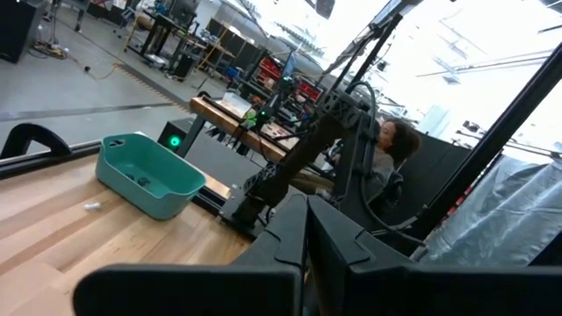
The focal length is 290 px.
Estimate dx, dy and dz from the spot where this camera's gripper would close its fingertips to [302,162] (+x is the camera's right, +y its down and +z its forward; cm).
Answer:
(3.2, -1.4, 50.5)

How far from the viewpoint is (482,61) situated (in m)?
3.755

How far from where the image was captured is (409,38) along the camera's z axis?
440.7 centimetres

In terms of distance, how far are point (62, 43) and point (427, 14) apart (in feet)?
16.246

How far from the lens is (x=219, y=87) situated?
210.21 inches

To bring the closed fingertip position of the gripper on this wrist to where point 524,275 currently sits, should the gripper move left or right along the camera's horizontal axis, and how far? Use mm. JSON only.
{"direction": "right", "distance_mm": 20}

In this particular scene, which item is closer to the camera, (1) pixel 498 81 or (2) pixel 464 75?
(1) pixel 498 81

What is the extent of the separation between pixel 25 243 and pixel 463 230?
2.976m

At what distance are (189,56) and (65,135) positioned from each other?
11.713 ft

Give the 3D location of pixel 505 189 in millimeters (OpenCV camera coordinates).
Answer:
(1872, 243, 2364)

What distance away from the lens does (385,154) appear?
6.794 ft

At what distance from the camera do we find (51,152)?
1.734ft

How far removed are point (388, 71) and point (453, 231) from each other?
119.36 inches

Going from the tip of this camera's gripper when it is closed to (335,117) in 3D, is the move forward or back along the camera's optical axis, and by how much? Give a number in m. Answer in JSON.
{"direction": "forward", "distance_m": 0.407}

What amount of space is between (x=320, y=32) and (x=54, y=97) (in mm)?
3891

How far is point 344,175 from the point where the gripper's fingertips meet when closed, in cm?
33.0

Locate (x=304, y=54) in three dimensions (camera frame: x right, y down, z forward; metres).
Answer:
(0.369, -1.813, 4.876)

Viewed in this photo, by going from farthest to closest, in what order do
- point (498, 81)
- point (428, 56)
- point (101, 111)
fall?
1. point (428, 56)
2. point (498, 81)
3. point (101, 111)

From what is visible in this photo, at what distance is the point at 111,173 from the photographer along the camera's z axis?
0.545m

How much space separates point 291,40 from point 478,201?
3.773 metres

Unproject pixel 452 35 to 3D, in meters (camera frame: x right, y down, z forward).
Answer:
(2.268, -1.666, 3.754)

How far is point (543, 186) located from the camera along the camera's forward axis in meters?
2.047

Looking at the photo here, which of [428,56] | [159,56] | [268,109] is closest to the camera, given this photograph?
[268,109]

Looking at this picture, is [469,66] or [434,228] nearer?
[434,228]

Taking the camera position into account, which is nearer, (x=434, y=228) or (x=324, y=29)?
(x=434, y=228)

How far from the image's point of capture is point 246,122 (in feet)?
6.024

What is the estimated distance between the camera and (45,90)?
2558mm
